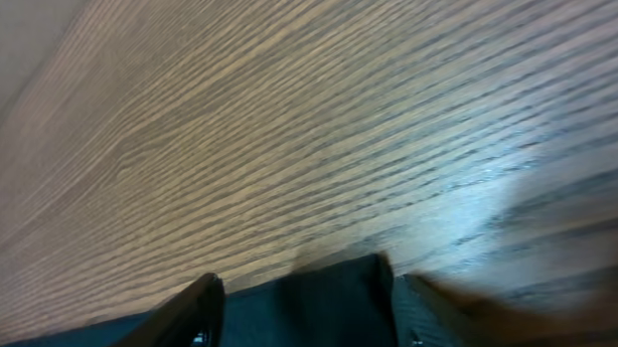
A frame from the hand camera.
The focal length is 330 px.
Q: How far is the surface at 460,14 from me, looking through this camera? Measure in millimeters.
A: 102 mm.
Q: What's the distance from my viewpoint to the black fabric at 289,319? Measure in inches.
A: 4.8 in.
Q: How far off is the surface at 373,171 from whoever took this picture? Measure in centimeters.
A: 11.1 cm.
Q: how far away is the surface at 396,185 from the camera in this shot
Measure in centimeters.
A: 10.6 cm.
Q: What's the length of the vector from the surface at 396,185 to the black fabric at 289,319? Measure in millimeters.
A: 64 mm.
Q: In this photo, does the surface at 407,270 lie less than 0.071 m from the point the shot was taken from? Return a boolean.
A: False
